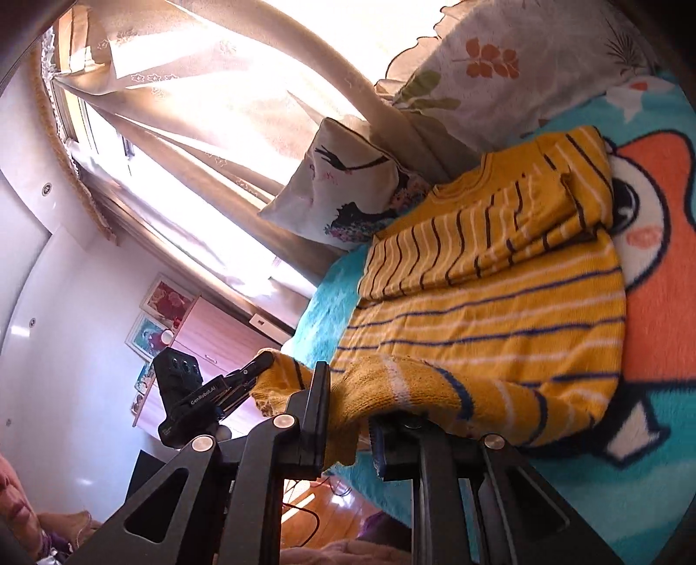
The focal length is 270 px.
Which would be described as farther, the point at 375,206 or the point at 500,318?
the point at 375,206

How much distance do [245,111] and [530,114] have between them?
0.618m

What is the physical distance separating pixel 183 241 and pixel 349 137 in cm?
117.3

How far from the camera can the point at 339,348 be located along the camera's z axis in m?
0.432

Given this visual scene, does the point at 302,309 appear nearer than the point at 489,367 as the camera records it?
No

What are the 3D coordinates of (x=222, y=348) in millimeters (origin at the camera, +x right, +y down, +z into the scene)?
(-892, 376, 1805)

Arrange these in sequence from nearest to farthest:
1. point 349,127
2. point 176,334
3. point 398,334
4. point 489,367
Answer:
point 489,367 → point 398,334 → point 349,127 → point 176,334

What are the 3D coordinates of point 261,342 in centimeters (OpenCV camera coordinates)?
(-61.9, 33.5, 192.7)

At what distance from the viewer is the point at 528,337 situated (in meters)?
0.161

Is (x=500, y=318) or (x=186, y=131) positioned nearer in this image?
(x=500, y=318)

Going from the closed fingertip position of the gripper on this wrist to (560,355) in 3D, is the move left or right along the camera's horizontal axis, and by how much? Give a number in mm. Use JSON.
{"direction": "right", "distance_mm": 141}

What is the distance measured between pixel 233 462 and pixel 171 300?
2.556 meters

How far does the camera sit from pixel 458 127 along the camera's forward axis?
13.32 inches

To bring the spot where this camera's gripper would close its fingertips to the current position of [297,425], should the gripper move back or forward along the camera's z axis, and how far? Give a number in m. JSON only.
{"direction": "back", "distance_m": 0.054}

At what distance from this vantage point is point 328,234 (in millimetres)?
644

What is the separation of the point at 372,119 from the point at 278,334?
4.986 feet

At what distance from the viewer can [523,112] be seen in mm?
248

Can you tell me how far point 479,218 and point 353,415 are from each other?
0.852 feet

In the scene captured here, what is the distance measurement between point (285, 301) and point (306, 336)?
78.1cm

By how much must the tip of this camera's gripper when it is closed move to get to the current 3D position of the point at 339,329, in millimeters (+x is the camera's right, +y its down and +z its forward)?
(-9, 22, 359)

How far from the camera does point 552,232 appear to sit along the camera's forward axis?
16.4 cm

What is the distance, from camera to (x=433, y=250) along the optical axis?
33.1cm

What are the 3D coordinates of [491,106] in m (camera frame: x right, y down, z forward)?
(0.215, -0.277, 0.268)

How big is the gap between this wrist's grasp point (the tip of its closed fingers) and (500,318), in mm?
145

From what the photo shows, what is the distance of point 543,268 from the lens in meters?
0.174

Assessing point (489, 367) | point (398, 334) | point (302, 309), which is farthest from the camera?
point (302, 309)

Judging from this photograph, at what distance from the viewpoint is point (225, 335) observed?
1.840 m
